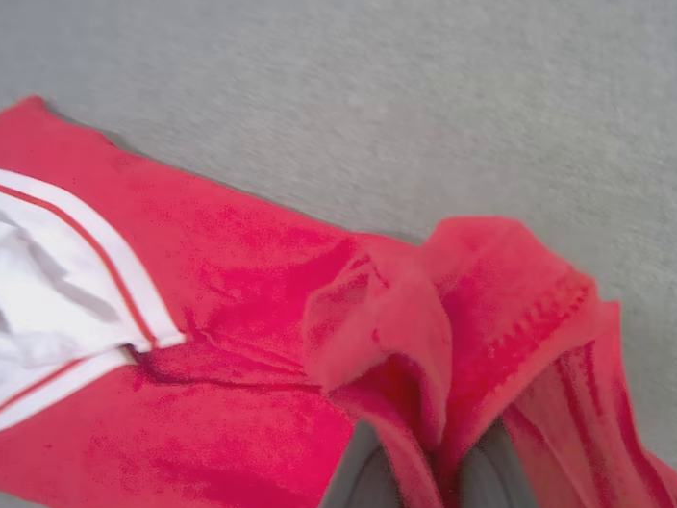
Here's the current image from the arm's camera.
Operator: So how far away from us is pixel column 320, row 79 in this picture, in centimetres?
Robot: I'd estimate 27 centimetres.
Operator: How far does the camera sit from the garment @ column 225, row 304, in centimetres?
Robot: It's about 23 centimetres away.
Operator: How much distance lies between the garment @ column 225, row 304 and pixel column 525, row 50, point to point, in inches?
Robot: Roughly 8 inches in a straight line.
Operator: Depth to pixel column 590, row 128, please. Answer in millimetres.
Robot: It's roughly 226 millimetres from the lens.
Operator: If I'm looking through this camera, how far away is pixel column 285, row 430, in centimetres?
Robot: 21 centimetres.
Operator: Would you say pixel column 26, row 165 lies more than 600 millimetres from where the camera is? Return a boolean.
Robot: false
